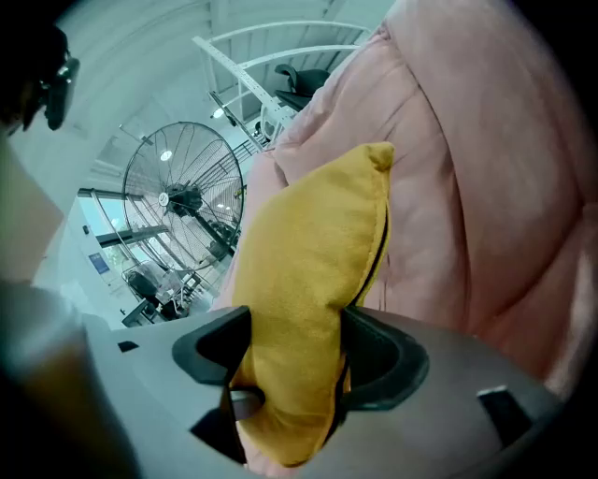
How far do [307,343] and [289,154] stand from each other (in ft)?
1.138

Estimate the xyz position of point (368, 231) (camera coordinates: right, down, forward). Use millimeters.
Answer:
(41, -3, 74)

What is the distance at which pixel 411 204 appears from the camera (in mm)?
146

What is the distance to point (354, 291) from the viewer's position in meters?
0.073

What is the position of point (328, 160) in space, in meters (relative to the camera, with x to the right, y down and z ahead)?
(0.060, -0.139, 0.238)

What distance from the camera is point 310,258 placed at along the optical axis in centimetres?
7.9

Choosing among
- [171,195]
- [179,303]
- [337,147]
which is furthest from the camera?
[179,303]

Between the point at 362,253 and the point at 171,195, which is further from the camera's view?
the point at 171,195

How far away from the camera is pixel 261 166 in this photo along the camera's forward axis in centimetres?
41.5

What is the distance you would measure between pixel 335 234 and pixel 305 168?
258 mm

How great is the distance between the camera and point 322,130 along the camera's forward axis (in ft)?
0.707

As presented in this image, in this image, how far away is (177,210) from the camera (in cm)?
59.1

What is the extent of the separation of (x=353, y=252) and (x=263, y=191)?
1.214 ft

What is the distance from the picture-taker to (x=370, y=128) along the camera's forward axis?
0.523 ft

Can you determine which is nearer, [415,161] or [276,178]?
[415,161]

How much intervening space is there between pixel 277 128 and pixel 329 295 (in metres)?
0.882

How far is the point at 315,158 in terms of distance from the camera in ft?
0.845
